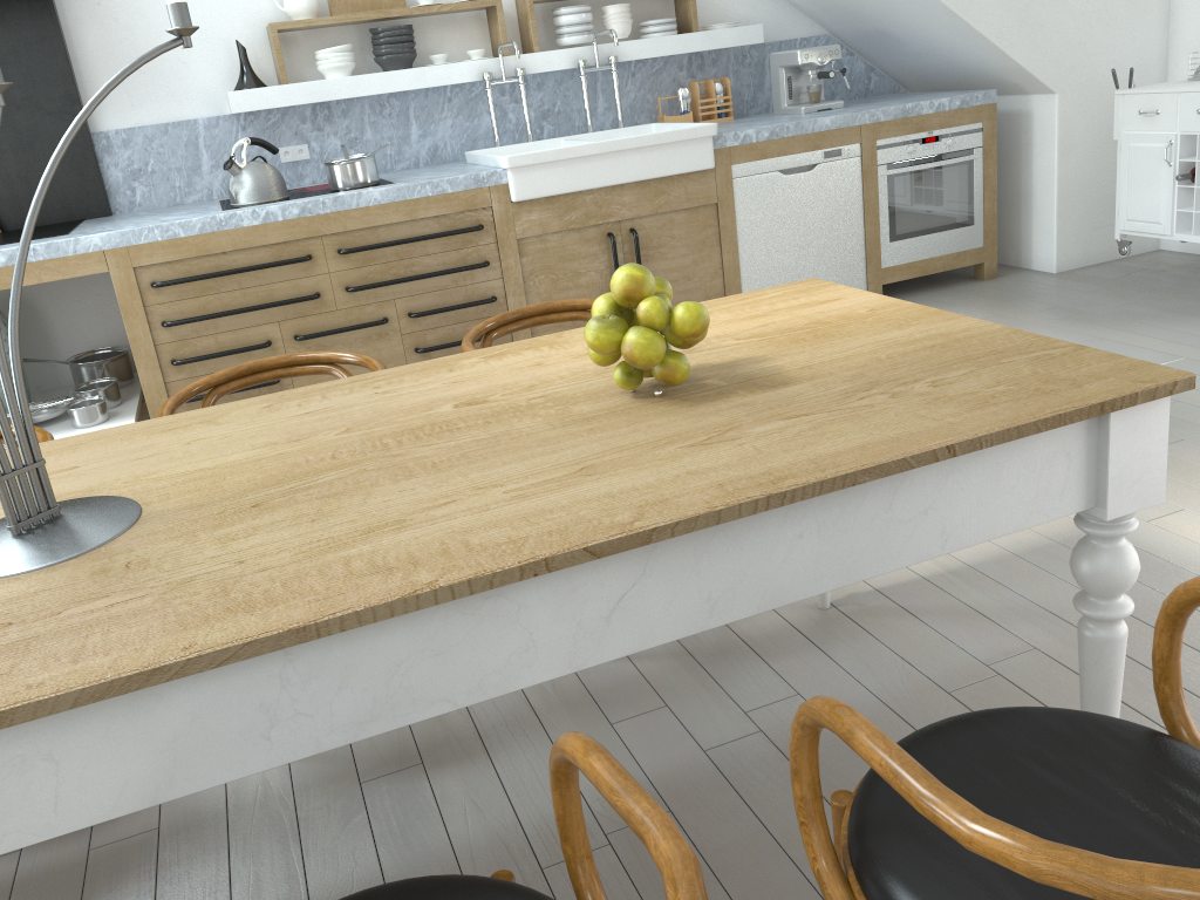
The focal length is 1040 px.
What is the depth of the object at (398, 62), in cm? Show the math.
Edge pixels: (374, 61), (416, 56)
Real size ≈ 20.0 cm
Size in the image = √((416 - 374)² + (61 - 56)²) = 42 px
Depth = focal length · real size / size in the image = 1040 · 20.0 / 42 = 495.2 cm
